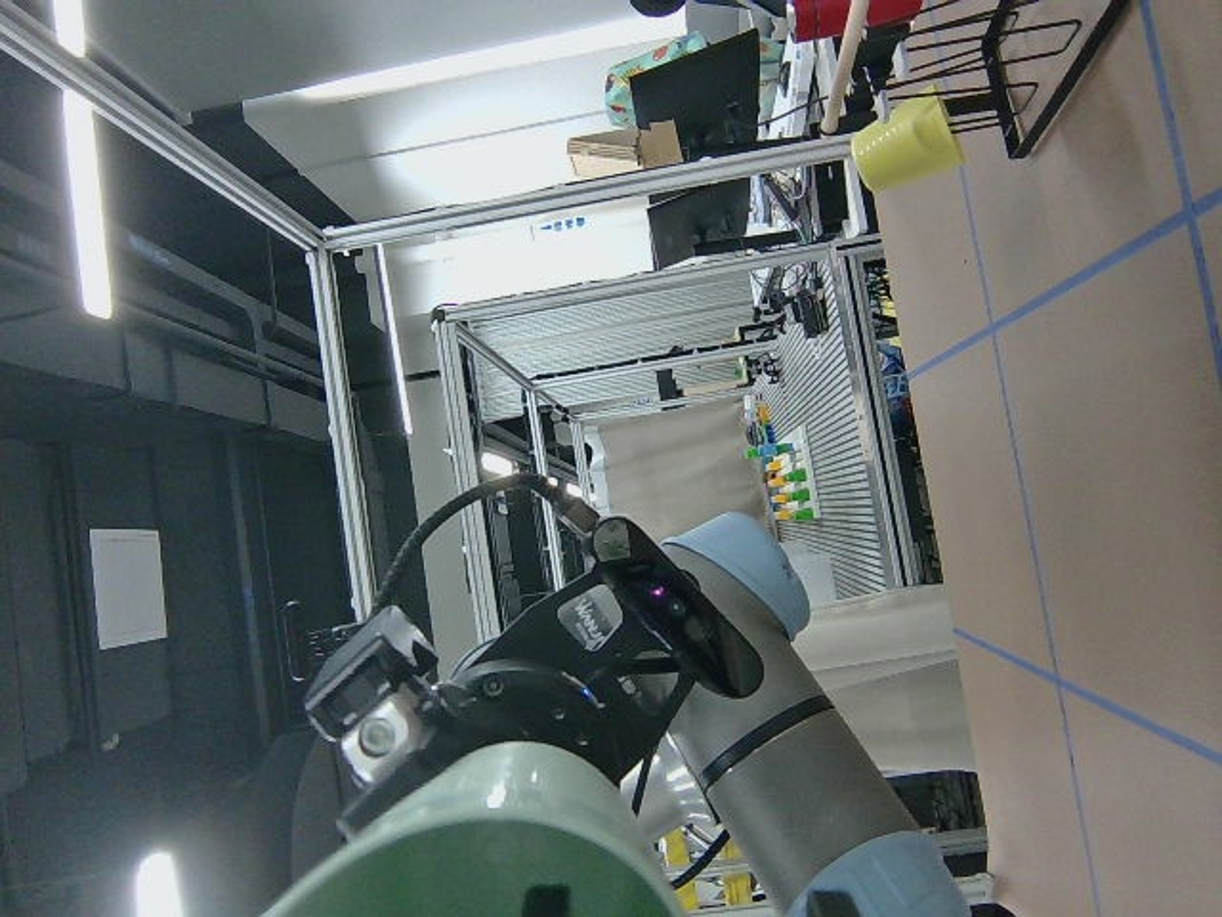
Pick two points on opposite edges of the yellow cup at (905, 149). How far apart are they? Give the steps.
Actual size ~ 6.1 cm
Opposite edges: (892, 113), (916, 178)
Size in the image = sqrt((916 - 892)**2 + (178 - 113)**2) = 69 px
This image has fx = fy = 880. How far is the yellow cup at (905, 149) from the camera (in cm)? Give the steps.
Distance from the camera = focal length * actual size / size in the image = 880 * 6.1 / 69 = 77.8 cm
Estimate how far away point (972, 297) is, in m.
1.048
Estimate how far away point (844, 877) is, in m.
0.391
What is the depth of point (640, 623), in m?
0.367
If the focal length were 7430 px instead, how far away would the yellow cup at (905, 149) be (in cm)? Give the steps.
Distance from the camera = focal length * actual size / size in the image = 7430 * 6.1 / 69 = 656.9 cm
